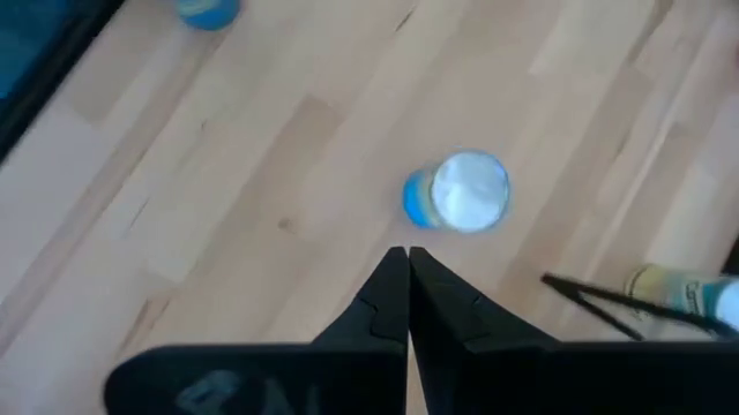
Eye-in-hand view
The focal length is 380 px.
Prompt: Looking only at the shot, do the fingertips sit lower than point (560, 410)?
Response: no

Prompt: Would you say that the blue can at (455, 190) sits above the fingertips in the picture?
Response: yes

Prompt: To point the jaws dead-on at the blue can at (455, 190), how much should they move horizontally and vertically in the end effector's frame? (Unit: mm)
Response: right 55 millimetres / down 37 millimetres

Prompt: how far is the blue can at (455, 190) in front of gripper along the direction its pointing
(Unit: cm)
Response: 18.5 centimetres

